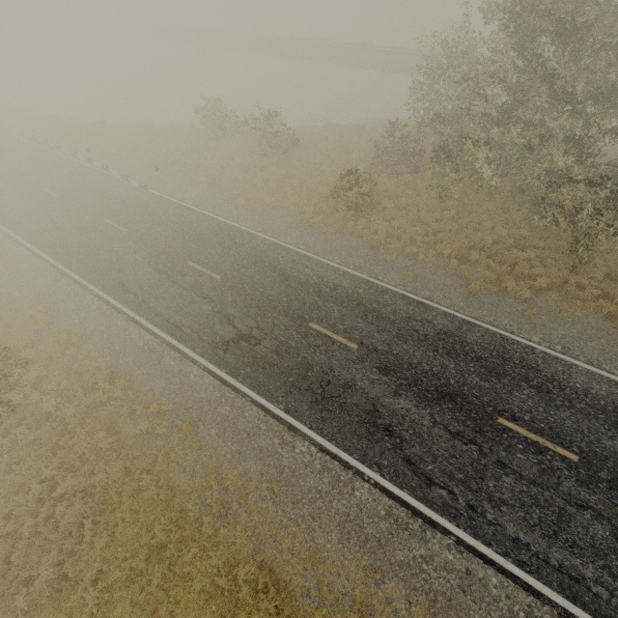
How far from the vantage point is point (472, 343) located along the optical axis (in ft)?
39.0

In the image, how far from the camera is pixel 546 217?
1330 centimetres

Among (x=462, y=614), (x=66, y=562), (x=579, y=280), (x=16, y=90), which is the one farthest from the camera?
(x=16, y=90)

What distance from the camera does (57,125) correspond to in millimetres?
29266

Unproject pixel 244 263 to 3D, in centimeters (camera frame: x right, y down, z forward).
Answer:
(-320, -229, 1542)

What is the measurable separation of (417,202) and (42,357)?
20.0m

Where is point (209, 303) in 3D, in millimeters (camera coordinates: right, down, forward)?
(-4513, -240, 13953)

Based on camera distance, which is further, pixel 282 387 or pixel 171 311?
pixel 171 311

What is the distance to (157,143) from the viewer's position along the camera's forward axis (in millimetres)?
25000

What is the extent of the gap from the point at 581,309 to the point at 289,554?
1418 cm

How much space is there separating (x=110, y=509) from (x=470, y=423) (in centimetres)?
1173

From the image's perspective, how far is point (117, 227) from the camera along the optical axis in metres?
18.0

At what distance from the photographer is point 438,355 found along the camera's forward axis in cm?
1161

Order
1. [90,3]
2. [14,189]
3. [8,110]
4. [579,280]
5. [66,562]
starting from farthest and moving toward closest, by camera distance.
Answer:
[90,3], [8,110], [14,189], [579,280], [66,562]

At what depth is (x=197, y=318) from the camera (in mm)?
13539

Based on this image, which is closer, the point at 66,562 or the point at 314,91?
the point at 66,562

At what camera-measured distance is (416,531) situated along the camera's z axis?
341 inches

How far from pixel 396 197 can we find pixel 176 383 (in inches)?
595

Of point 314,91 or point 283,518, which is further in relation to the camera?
point 314,91

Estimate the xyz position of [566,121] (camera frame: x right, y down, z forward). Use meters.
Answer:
(9.89, -7.22, 11.88)

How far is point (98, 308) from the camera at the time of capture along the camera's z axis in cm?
1459
